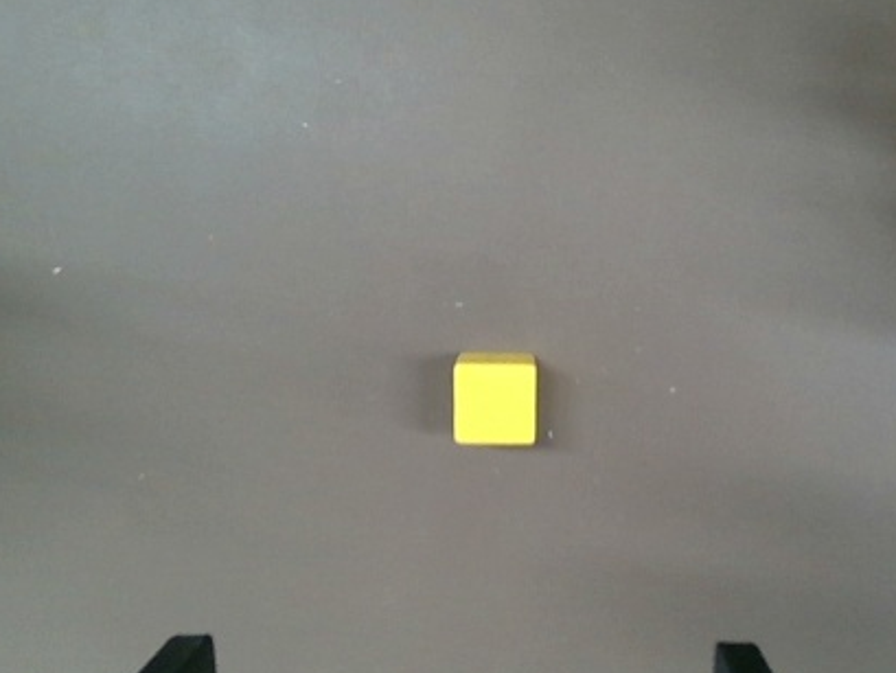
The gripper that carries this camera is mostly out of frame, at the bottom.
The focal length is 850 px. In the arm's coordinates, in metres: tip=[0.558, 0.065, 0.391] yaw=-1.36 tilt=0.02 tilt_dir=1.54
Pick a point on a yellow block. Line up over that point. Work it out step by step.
Yellow block: at (496, 384)
Where the gripper would land: (518, 386)
Error right in the image ≈ -0.014 m
Error up in the image ≈ 0.001 m
Image right, in the arm's axes = (cos(yaw), sin(yaw)) = (cos(-1.36), sin(-1.36)) = (0.209, -0.978)
Image up, in the arm's axes = (-sin(yaw), cos(yaw)) = (0.978, 0.209)
Move = error right · image right + error up · image up = -0.014 · (0.209, -0.978) + 0.001 · (0.978, 0.209) = (-0.002, 0.014) m
Goal = tip + move = (0.558, 0.065) + (-0.002, 0.014) = (0.556, 0.079) m
Length of the move = √((-0.002)² + 0.014²) = 0.014 m
Lined up already (within 0.02 m)? 0.014 < 0.02, so yes
